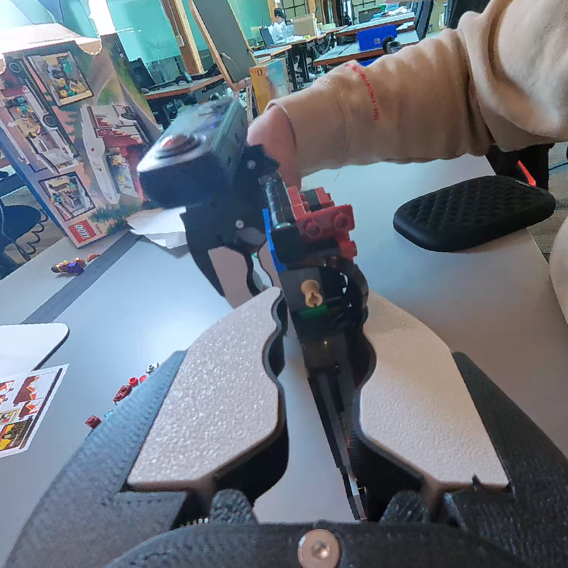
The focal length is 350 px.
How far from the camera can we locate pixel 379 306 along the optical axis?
0.365ft

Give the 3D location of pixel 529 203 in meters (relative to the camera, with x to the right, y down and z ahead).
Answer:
(0.288, -0.093, 0.383)

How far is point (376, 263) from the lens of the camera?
1.285 feet

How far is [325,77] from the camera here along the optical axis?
0.318 m

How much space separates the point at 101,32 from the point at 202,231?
53.1cm

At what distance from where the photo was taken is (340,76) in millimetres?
311

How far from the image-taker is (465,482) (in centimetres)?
5.7

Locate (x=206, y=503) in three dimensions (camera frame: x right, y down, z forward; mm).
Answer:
(-14, 40, 62)

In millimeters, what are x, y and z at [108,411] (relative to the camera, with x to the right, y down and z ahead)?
(-144, 109, 299)

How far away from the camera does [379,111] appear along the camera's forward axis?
0.307 metres

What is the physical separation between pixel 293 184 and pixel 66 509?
0.292 m

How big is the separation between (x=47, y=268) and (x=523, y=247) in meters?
0.672

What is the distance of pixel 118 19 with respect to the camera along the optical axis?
529.3 centimetres

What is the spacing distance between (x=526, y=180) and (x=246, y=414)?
4.527ft

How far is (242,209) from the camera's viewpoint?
26.4 cm

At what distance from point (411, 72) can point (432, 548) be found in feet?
1.161

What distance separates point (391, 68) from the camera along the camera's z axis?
311 mm
